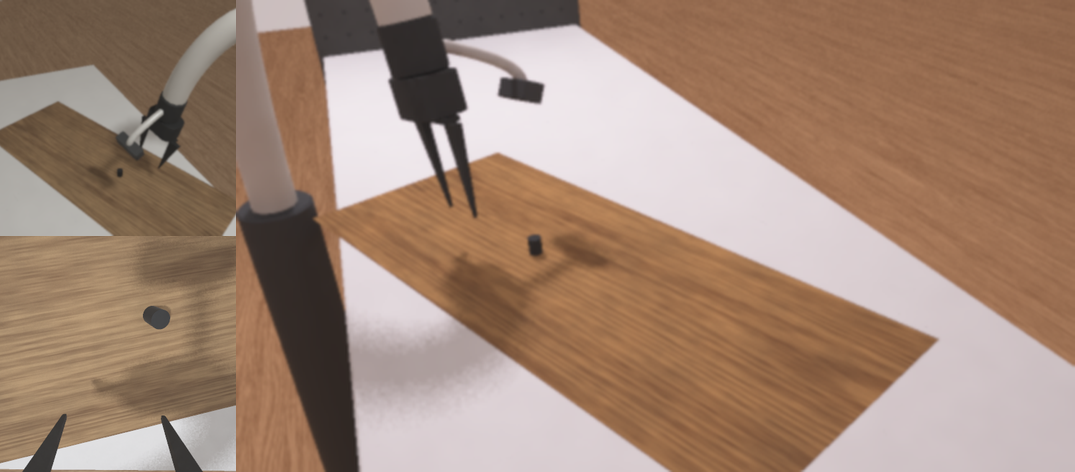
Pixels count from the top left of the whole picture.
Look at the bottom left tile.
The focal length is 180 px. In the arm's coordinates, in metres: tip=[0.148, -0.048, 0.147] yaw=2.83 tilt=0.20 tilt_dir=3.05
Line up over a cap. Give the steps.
Cap: at (156, 317)
Where the gripper would land: (103, 377)
Gap right in the image: about 0.040 m
Gap up in the image: about 0.061 m
Image right, in the arm's axes = (cos(yaw), sin(yaw)) = (cos(2.83), sin(2.83)) = (-0.952, 0.307)
Image up, in the arm's axes = (-sin(yaw), cos(yaw)) = (-0.307, -0.952)
Move = gap right * image right + gap up * image up = 0.040 * (-0.952, 0.307) + 0.061 * (-0.307, -0.952) = (-0.057, -0.046) m
Goal = tip + move = (0.148, -0.048) + (-0.057, -0.046) = (0.091, -0.094) m
Distance to move = sqrt((-0.057)^2 + (-0.046)^2) = 0.073 m
Lined up before the move (within 0.02 m)? 0.073 >= 0.02, so no
